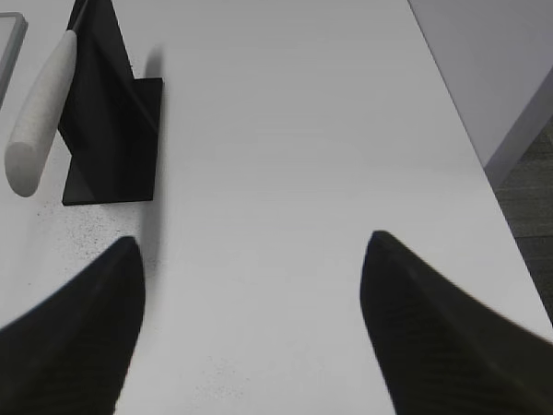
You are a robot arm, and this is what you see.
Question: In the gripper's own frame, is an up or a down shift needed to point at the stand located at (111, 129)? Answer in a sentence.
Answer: For pointing at the stand located at (111, 129), the required vertical shift in gripper coordinates is down.

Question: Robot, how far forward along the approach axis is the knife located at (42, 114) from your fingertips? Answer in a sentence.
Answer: Ignoring sideways offset, the knife located at (42, 114) is ahead of the fingertips along the gripper's axis by 0.157 meters.

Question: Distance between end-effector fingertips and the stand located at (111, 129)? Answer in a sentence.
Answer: Measured from the fingertips, the stand located at (111, 129) is 0.294 meters away.

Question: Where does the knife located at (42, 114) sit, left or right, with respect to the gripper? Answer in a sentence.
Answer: To grasp the knife located at (42, 114), the jaws have to slide left.

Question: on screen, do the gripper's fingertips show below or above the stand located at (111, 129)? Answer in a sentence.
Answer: In the image, the gripper's fingertips are below the stand located at (111, 129).

